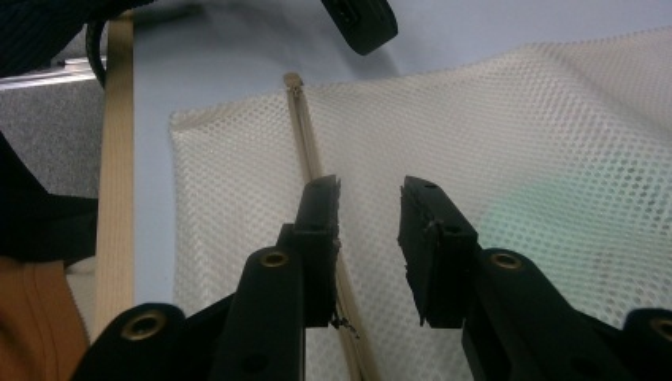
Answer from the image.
What's the z-distance of the spot at pixel (308,137) from the camera?
=> 7.7 inches
Has the spot at pixel (198,121) got more than 4 inches of space between it and the camera? True or false?
=> true
Is the spot at pixel (156,270) in excess of 10 inches from the lens? True or false?
=> false
So how far away from us is the spot at pixel (476,275) in this picture?
=> 2.7 inches
What's the z-distance of the spot at pixel (495,40) from the camera?
=> 10.0 inches
